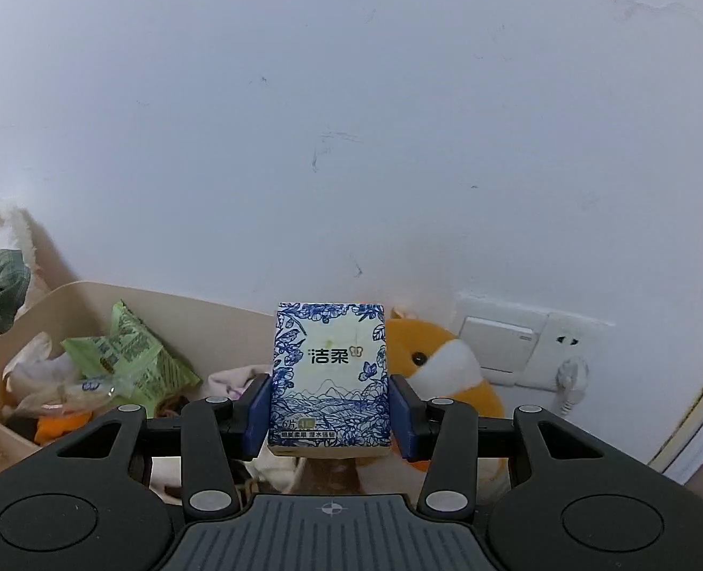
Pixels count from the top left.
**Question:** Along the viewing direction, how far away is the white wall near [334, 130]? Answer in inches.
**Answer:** Roughly 10.8 inches.

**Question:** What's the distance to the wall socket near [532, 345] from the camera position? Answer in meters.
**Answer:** Roughly 0.334 meters.

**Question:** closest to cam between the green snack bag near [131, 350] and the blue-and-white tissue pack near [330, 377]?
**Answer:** The blue-and-white tissue pack.

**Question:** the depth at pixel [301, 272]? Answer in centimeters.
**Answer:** Roughly 33.3 centimeters.

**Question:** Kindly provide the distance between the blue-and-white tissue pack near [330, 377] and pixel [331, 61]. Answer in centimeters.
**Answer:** Roughly 22.3 centimeters.

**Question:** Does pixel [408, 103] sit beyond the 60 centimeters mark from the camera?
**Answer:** No.

